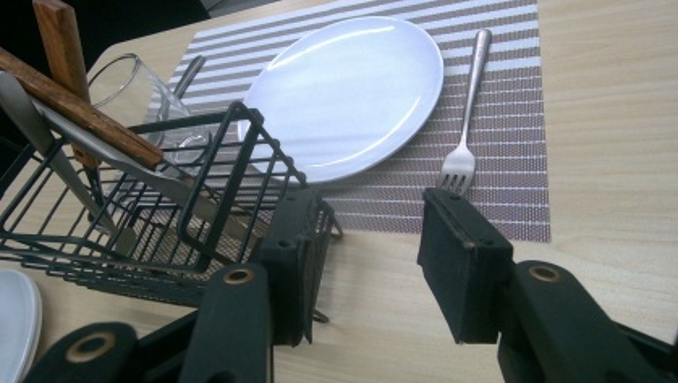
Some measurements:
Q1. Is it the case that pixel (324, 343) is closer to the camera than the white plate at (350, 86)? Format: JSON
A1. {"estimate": true}

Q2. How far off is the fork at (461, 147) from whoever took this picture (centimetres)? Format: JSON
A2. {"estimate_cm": 26.6}

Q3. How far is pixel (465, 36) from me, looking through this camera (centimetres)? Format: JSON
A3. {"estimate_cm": 32.7}

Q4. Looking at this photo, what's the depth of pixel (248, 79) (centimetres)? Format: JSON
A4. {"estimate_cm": 41.6}

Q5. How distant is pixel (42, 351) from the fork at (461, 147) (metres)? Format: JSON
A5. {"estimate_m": 0.409}

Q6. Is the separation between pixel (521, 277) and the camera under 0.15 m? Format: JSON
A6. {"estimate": true}

